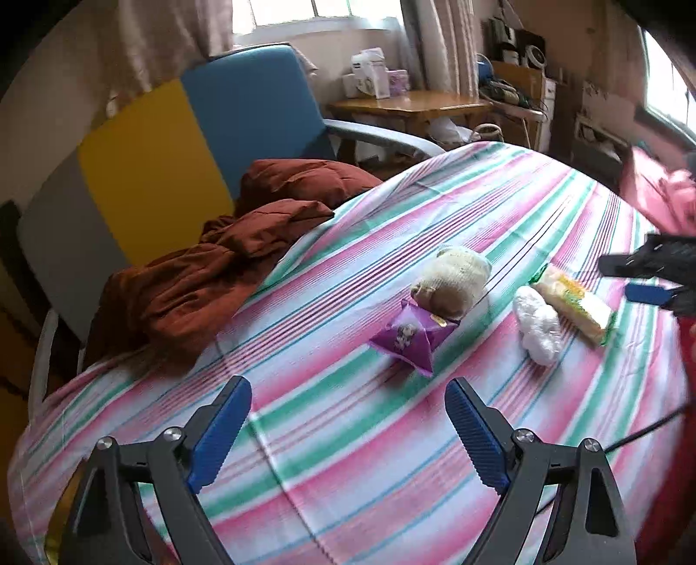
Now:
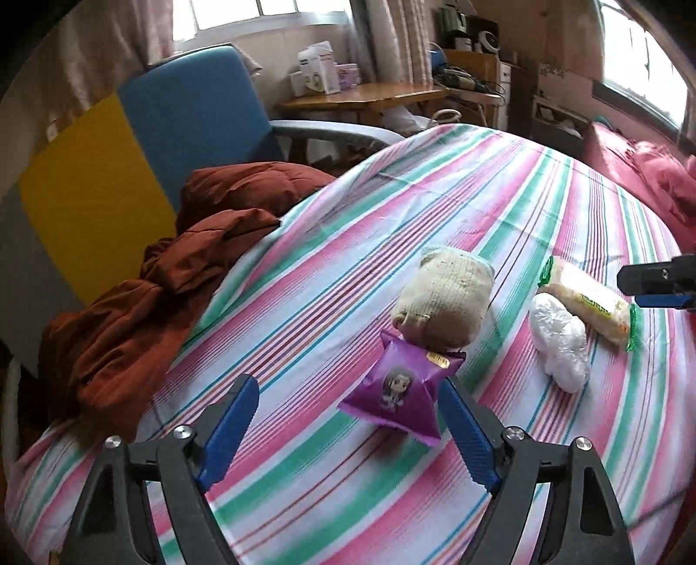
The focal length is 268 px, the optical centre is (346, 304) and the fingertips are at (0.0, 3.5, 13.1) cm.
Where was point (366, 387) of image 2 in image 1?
[386, 330]
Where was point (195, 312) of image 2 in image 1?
[262, 273]
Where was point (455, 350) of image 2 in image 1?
[453, 318]
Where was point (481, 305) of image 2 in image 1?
[474, 287]
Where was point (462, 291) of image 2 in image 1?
[460, 275]
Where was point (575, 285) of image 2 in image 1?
[560, 287]
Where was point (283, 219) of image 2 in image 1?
[336, 212]
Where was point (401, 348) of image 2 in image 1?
[413, 309]
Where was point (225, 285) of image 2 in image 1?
[287, 256]
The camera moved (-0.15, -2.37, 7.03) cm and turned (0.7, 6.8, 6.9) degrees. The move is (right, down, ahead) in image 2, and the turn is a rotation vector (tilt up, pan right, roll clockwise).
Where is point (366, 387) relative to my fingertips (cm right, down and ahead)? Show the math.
Same point in image 1: (386, 330)
Lens distortion: small
Without the rotation = (386, 330) rotated by (-0.7, -6.8, -6.9) degrees = (357, 330)
Disparity in y = 330 - 387 = -57 px
Pixels from centre = 330 - 304 = 26 px
Depth = (focal length × move down - pixels from centre × move ahead) / disparity = (268 × (-2.37) - 26 × 7.03) / (-57) = (-635.16 - 182.78) / (-57) = -817.94 / (-57) = 14.3 cm
Right of the camera = (x - centre x) × depth / focal length = (366 - 346) × 14.3 / 268 = 1.1 cm
Down from the camera = (y - centre y) × depth / focal length = (387 - 304) × 14.3 / 268 = 4.4 cm
From the fingertips = (right, down, depth) - fingertips = (1.1, 4.4, 14.3) - (0.0, 3.5, 13.1) = (1.1, 0.9, 1.2) cm
Would the fingertips close on that exact spot? maybe
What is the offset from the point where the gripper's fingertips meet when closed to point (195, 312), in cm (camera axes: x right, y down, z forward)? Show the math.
Same point in image 1: (262, 273)
Lens distortion: too large to triangulate
Depth ≈ 19.7 cm
Right of the camera ≈ -12.5 cm
Down from the camera ≈ 0.6 cm
From the fingertips = (right, down, depth) - fingertips = (-12.5, 0.6, 19.7) - (0.0, 3.5, 13.1) = (-12.5, -2.9, 6.6) cm
Would the fingertips close on that exact spot? no
